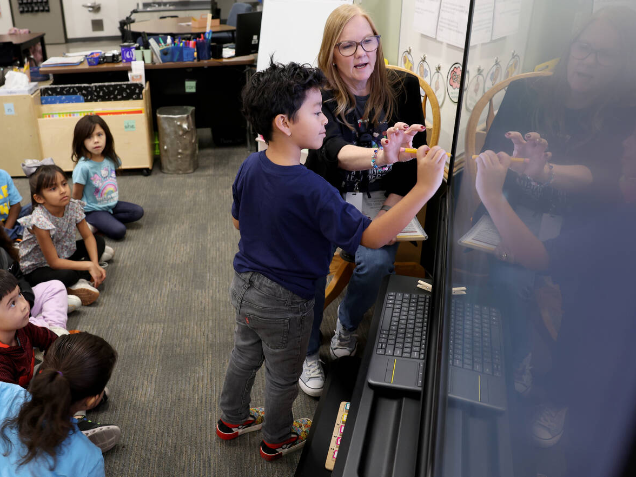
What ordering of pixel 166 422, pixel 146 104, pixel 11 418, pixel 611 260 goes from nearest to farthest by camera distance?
pixel 611 260
pixel 11 418
pixel 166 422
pixel 146 104

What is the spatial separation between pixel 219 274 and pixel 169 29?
382 cm

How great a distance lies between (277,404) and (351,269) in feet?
2.77

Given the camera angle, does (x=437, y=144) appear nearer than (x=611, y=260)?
No

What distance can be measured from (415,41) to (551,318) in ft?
9.14

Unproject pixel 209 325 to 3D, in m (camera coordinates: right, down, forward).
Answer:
(-0.49, 0.39, 2.39)

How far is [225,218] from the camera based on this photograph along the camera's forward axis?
3489 mm

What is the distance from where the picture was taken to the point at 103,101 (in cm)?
408

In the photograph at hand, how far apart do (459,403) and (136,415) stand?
1.55 meters

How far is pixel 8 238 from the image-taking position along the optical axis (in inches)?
98.9

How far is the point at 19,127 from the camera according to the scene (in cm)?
389

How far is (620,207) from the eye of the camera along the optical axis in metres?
0.22

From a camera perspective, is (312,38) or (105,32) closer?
(312,38)

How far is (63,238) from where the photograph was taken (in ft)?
8.70

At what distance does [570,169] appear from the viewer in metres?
0.31

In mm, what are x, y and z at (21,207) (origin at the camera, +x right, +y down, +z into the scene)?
(-1705, -176, 3037)

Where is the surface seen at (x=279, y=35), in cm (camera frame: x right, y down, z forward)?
(-24, -125, 324)

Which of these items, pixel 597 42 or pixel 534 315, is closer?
pixel 597 42

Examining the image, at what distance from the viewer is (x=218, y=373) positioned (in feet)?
6.89

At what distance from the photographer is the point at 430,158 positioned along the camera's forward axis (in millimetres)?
1076

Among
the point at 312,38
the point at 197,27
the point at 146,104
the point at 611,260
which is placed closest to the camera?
the point at 611,260

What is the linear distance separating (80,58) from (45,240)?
8.52ft

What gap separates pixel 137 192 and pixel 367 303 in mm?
2501
